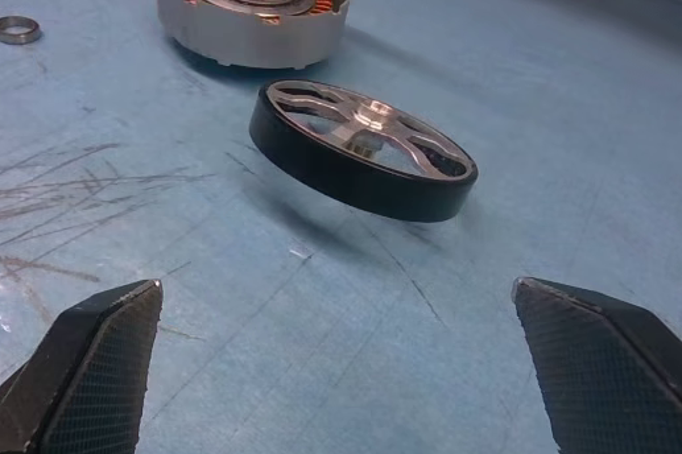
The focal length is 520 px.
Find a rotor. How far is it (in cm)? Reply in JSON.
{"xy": [363, 161], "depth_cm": 16.0}
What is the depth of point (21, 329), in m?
0.143
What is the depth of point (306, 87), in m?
0.206
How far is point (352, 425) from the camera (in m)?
0.141
